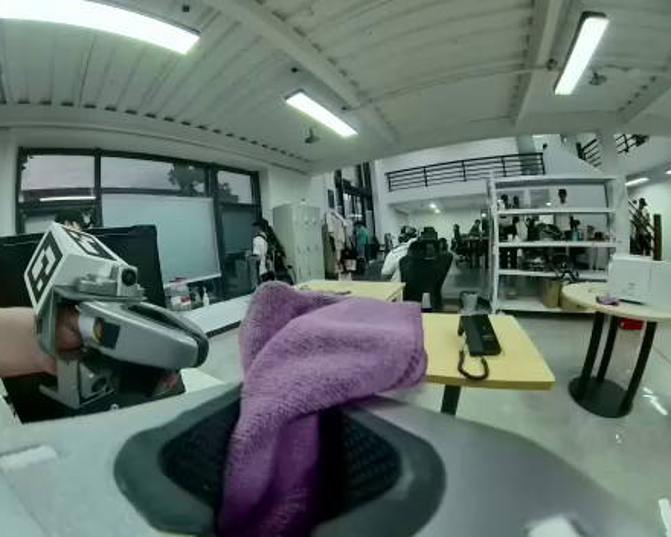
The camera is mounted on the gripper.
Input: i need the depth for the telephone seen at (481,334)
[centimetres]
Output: 82 centimetres from the camera.
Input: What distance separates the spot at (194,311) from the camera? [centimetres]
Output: Around 269 centimetres.
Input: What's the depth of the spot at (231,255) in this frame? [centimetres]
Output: It's 342 centimetres away.
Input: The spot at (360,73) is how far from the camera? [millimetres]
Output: The depth is 2081 millimetres.
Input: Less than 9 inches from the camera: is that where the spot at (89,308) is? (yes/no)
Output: yes
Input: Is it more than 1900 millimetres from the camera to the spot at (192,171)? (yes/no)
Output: yes
